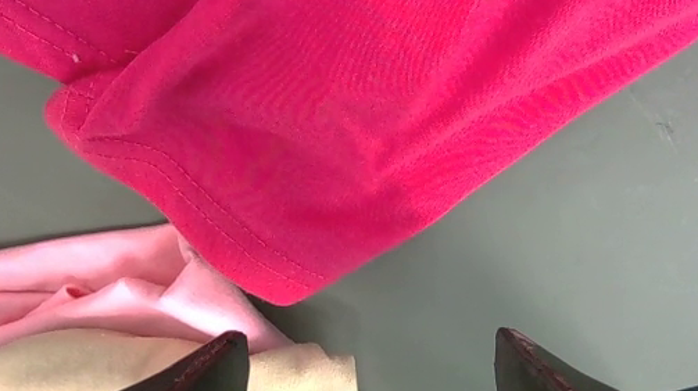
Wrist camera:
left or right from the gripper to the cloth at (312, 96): Left
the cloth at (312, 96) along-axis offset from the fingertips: 4.5 cm
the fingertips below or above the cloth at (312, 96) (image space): Below
